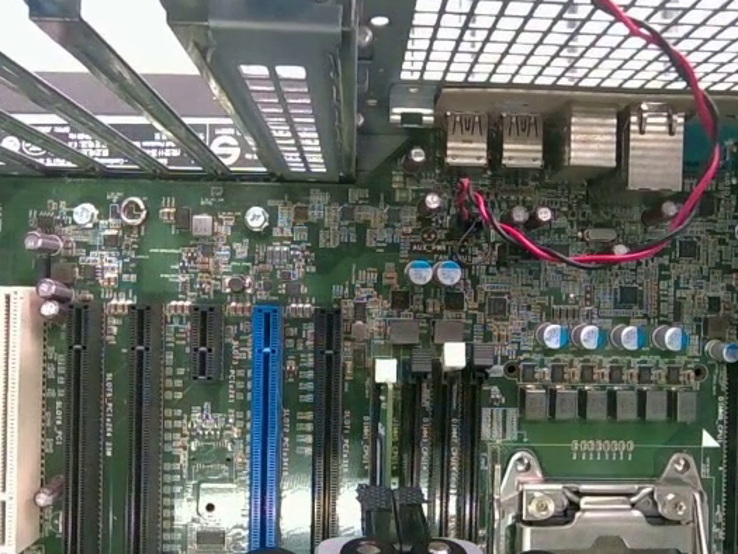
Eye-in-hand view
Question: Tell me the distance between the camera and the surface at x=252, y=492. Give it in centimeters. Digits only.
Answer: 18.1

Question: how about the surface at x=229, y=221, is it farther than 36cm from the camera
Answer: no

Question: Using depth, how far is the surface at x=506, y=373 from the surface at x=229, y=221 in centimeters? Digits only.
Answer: 11.0

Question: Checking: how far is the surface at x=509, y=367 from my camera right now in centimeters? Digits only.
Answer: 19.2

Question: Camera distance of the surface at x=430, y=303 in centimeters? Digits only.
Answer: 19.3

